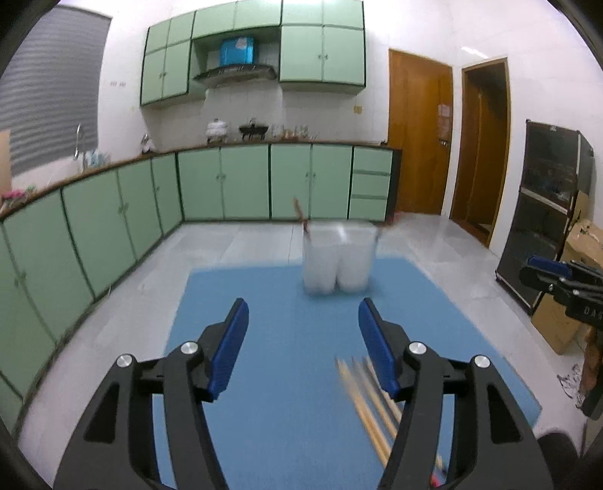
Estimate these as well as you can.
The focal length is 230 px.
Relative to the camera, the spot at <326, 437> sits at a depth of 0.21 metres.
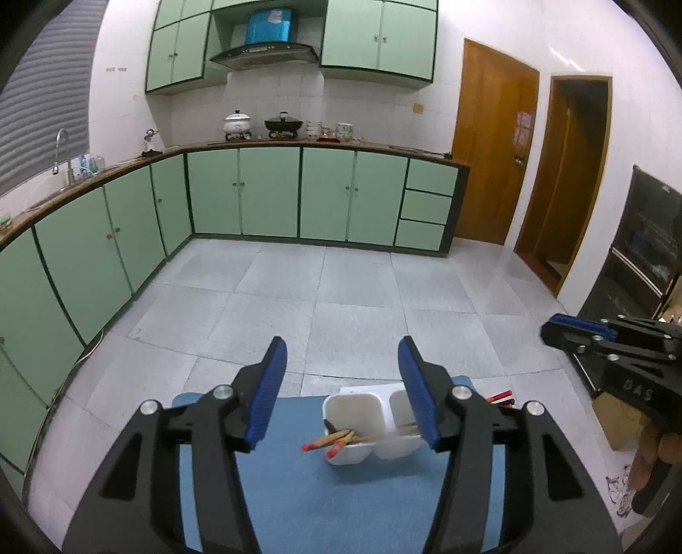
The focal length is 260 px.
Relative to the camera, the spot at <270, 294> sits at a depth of 1.48 metres.
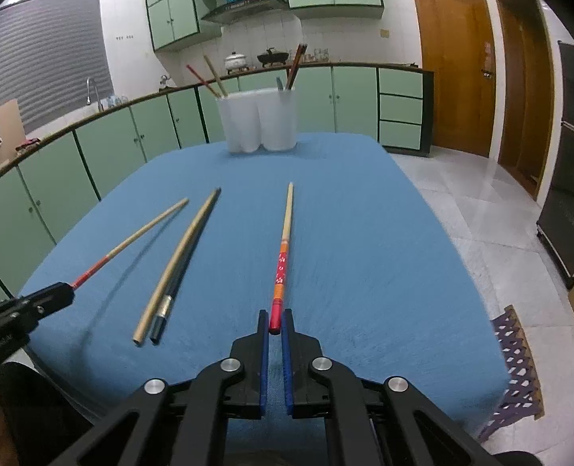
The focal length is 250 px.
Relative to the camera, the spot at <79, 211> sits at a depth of 1.13 metres.
